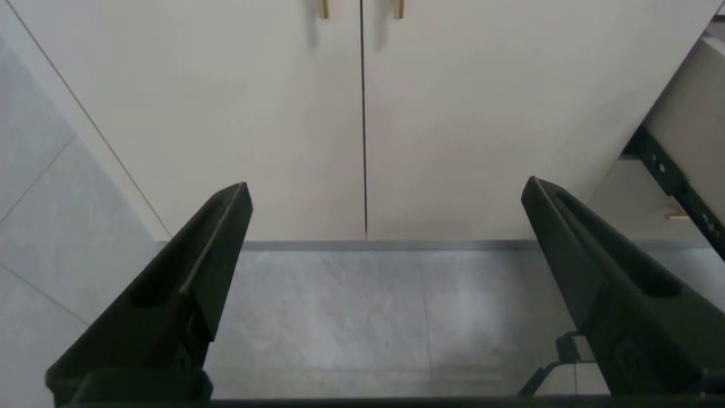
Would you say the floor located at (363, 306) lies more than 0.4 metres from where the camera is? (Y/N) Y
Work out how far point (398, 177) is from the camera's viewpoint. Answer in m. 0.612 metres
How far does point (675, 121) lie from the point of view of this shot? Answer in m. 0.492 metres
quick check: point (492, 275) or point (34, 209) closer to cam? point (34, 209)
Along the viewing direction, how far away is the cabinet doors located at (363, 113)? Answer in m. 0.517 metres
How far does point (648, 230) lie from the point of view of this shot? Answer in m. 0.723 metres
How far into the scene is point (649, 42), counting from the camera? Answer in m. 0.442 metres
